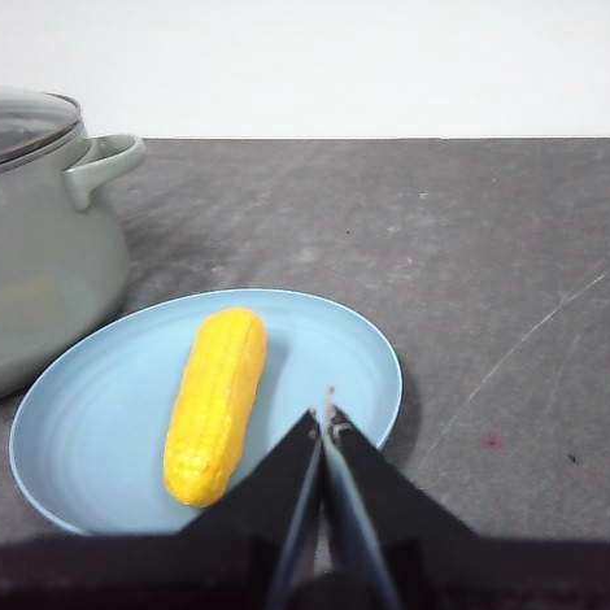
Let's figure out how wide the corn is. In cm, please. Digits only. 3.6
